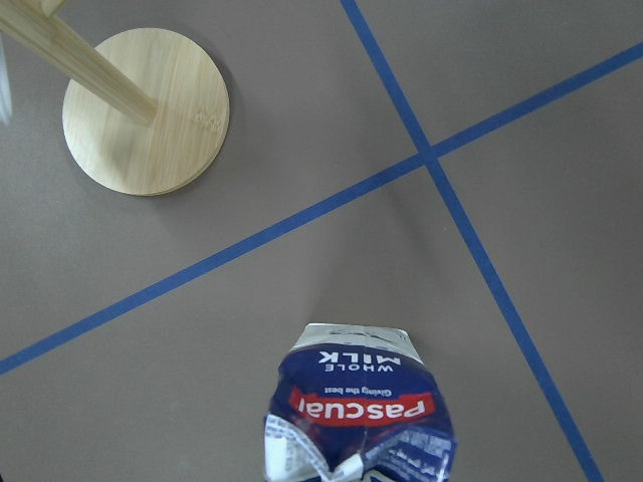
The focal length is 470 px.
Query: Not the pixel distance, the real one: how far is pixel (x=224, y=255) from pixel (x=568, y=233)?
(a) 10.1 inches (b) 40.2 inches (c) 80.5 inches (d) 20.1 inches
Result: a
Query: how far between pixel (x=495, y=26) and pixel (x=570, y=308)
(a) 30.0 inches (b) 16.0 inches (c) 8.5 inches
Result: c
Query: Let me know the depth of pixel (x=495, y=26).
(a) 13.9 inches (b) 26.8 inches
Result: a
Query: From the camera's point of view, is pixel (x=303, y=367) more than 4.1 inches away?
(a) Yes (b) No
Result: a
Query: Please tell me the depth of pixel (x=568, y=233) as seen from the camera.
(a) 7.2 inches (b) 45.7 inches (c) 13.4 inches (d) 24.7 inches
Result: c
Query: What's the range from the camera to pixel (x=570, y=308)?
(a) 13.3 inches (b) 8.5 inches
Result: a
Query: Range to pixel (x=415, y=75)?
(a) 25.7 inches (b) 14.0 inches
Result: b
